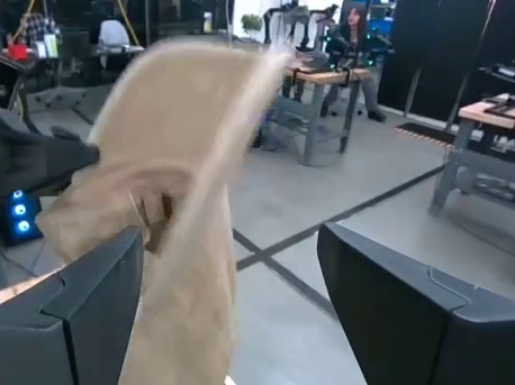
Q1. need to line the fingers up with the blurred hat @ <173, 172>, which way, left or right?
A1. left

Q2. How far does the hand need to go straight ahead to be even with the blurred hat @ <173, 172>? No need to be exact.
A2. 11cm

